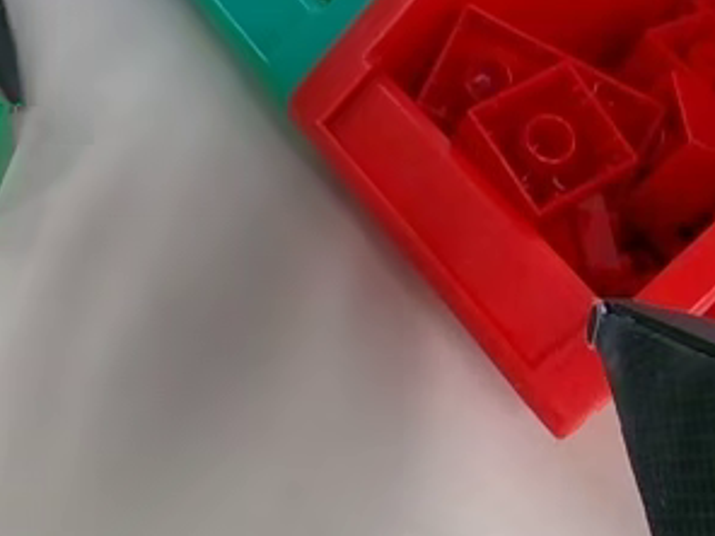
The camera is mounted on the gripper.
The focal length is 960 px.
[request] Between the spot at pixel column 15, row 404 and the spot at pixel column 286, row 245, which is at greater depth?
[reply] The spot at pixel column 286, row 245 is deeper.
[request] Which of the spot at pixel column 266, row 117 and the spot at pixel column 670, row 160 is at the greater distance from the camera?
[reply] The spot at pixel column 266, row 117, by depth.
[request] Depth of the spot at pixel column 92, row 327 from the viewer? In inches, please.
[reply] 9.6 inches, roughly.
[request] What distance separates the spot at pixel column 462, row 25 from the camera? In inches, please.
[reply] The camera is 10.3 inches from the spot at pixel column 462, row 25.
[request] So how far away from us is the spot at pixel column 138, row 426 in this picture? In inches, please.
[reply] Looks like 9.0 inches.
